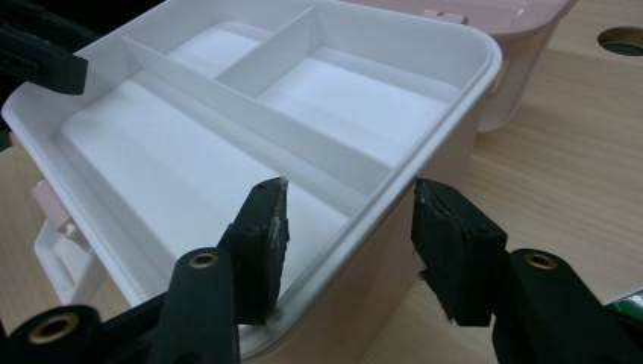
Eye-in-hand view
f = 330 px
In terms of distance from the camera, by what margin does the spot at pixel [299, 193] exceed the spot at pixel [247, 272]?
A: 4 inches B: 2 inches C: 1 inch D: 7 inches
A
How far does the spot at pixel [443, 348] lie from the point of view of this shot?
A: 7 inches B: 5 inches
A
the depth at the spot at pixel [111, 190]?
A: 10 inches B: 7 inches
B
